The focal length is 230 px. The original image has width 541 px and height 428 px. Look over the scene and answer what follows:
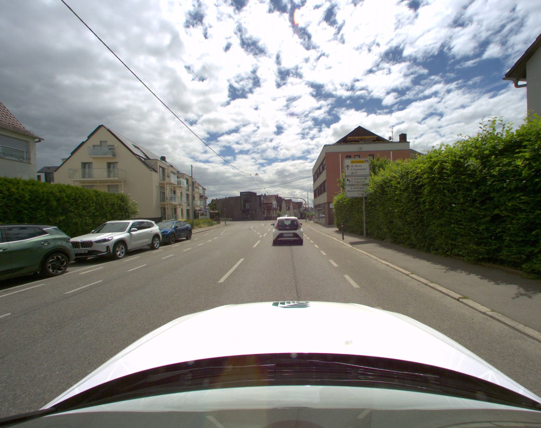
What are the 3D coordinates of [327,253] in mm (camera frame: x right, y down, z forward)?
(2279, 1525, 8822)

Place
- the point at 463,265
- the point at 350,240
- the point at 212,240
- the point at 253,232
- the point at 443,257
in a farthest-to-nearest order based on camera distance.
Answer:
the point at 253,232 → the point at 212,240 → the point at 350,240 → the point at 443,257 → the point at 463,265

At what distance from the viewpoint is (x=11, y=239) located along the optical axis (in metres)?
6.54

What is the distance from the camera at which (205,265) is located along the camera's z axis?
7358 mm

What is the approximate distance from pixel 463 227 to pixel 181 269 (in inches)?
323

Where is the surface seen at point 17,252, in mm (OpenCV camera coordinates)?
(-6630, 1006, 6555)

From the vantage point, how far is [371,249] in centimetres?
900

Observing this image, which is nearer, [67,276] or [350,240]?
[67,276]

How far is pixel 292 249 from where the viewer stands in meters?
9.85

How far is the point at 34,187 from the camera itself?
1073 cm

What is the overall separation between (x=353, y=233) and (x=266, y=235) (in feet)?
21.4

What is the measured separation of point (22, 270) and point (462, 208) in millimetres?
11905

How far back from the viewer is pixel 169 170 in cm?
3506

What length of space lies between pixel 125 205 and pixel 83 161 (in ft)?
60.0

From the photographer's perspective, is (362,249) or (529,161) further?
(362,249)

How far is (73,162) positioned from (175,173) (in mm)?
11803

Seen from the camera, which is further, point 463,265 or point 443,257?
point 443,257

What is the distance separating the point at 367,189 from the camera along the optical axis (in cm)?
1296

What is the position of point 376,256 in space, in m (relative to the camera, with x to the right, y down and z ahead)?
(3.71, 1.47, 7.62)

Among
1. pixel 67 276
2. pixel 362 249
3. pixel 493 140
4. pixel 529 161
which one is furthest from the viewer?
pixel 362 249

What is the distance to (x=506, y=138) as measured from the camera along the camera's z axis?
15.0 ft

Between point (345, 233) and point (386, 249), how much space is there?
26.4ft

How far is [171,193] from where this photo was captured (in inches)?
1414
